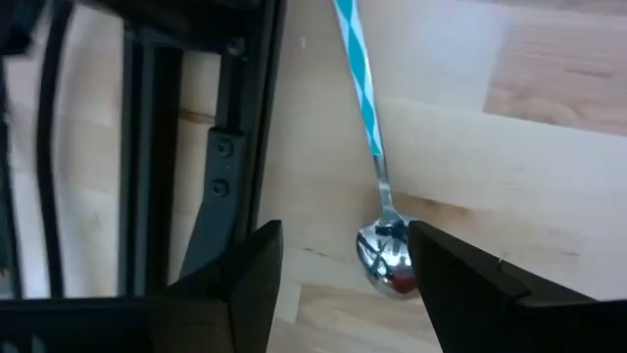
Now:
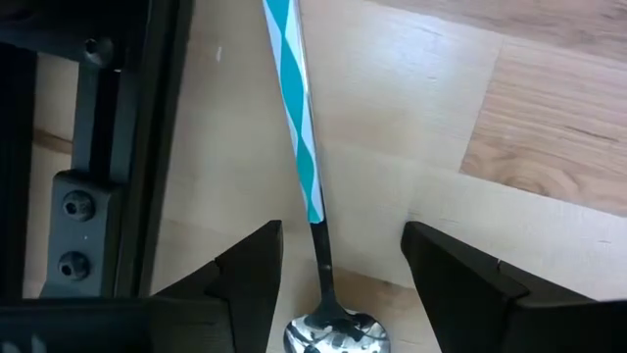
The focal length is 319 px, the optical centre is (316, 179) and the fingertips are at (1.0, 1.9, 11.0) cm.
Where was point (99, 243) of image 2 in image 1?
[235, 171]
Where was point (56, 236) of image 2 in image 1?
[210, 167]
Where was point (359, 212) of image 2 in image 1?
[409, 148]
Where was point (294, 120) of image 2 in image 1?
[359, 82]
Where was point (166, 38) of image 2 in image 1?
[271, 36]
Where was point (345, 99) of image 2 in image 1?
[395, 66]
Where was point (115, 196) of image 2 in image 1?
[244, 140]
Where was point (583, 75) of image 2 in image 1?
[575, 29]
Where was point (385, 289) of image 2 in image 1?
[429, 206]
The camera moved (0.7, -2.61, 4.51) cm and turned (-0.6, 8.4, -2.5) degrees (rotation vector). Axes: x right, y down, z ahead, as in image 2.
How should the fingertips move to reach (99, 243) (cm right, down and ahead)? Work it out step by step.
In image 1: (235, 171)
Lens distortion: small
Corrected for the turn = (235, 171) rotated by (0.6, -8.4, 2.5) degrees = (183, 162)
Parallax in x = 183 − 99 = 84 px
Pixels from centre = 183 − 316 = -133 px
Depth = (focal length × move right − pixels from centre × move ahead) ÷ parallax = (319 × 0.7 − (-133) × 4.51) ÷ 84 = (223.3 − (-599.83)) ÷ 84 = 823.13 ÷ 84 = 9.8 cm
Right of the camera = (x − centre x) × depth ÷ focal length = (99 − 316) × 9.8 ÷ 319 = -6.7 cm
Down from the camera = (y − centre y) × depth ÷ focal length = (243 − 179) × 9.8 ÷ 319 = 2.0 cm
From the fingertips = (right, down, depth) − fingertips = (-6.7, 2.0, 9.8) − (1.0, 1.9, 11.0) = (-7.7, 0.1, -1.2) cm
Between the fingers? no
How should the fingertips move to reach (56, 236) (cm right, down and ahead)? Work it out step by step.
In image 1: (210, 167)
Lens distortion: small
Corrected for the turn = (210, 167) rotated by (0.6, -8.4, 2.5) degrees = (156, 157)
Parallax in x = 156 − 56 = 100 px
Pixels from centre = 156 − 316 = -160 px
Depth = (focal length × move right − pixels from centre × move ahead) ÷ parallax = (319 × 0.7 − (-160) × 4.51) ÷ 100 = (223.3 − (-721.6)) ÷ 100 = 944.9 ÷ 100 = 9.4 cm
Right of the camera = (x − centre x) × depth ÷ focal length = (56 − 316) × 9.4 ÷ 319 = -7.7 cm
Down from the camera = (y − centre y) × depth ÷ focal length = (236 − 179) × 9.4 ÷ 319 = 1.7 cm
From the fingertips = (right, down, depth) − fingertips = (-7.7, 1.7, 9.4) − (1.0, 1.9, 11.0) = (-8.7, -0.2, -1.6) cm
Between the fingers? no
